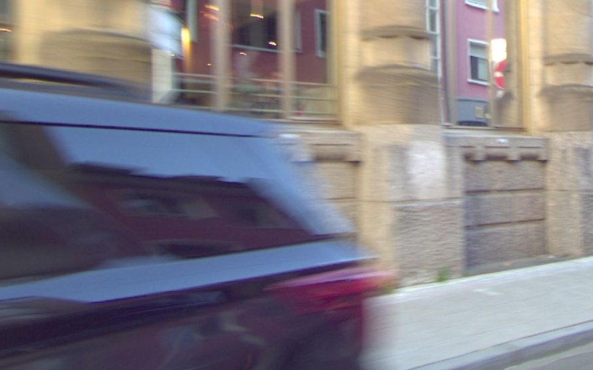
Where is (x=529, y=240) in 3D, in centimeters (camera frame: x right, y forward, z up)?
(333, 911, -77)

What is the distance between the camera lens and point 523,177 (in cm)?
907

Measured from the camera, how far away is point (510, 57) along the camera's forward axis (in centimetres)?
1012

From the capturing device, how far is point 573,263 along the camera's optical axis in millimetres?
8239

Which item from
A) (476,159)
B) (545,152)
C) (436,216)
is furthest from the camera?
(545,152)

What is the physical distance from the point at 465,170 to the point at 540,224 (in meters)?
1.67

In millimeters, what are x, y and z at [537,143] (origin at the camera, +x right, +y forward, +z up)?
(3483, 9137, 559)

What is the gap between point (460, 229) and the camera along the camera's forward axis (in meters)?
7.68

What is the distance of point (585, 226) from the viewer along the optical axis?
350 inches

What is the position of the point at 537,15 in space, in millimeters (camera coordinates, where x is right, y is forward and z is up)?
(3611, 9427, 2441)

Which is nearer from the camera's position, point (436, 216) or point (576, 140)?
point (436, 216)

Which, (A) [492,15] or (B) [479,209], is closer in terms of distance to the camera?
(B) [479,209]

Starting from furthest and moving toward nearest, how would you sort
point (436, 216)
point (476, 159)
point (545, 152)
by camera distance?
point (545, 152), point (476, 159), point (436, 216)

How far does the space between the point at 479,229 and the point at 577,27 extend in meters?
3.33

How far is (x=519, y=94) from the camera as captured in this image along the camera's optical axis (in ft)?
31.8

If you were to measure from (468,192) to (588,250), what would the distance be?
80.6 inches

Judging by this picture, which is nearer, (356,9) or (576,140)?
(356,9)

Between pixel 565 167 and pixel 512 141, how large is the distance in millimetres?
969

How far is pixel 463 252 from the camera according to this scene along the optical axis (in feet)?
25.3

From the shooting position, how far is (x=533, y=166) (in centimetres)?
918

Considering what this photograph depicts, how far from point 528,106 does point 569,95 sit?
68cm

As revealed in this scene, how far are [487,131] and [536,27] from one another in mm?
1791

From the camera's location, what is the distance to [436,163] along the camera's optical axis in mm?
7528
